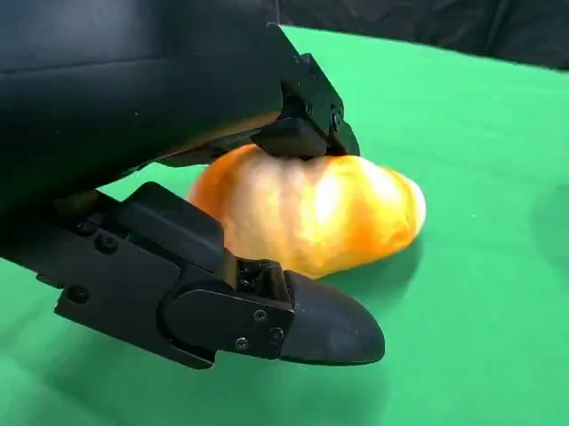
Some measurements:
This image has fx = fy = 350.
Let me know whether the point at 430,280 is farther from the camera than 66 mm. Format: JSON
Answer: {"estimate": true}
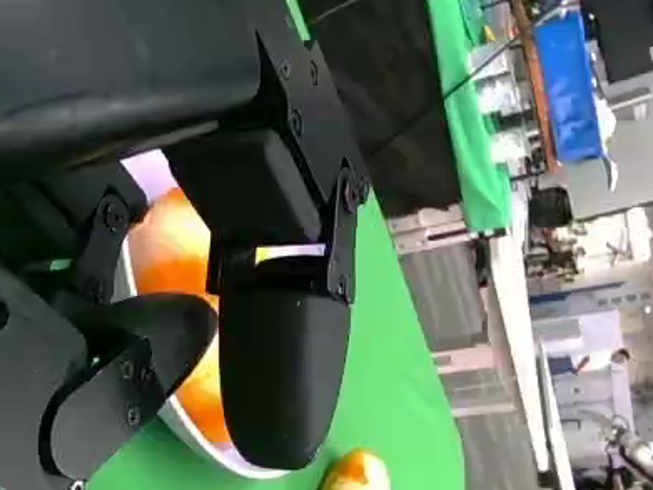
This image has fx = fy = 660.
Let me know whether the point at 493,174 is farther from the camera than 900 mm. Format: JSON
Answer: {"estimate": true}
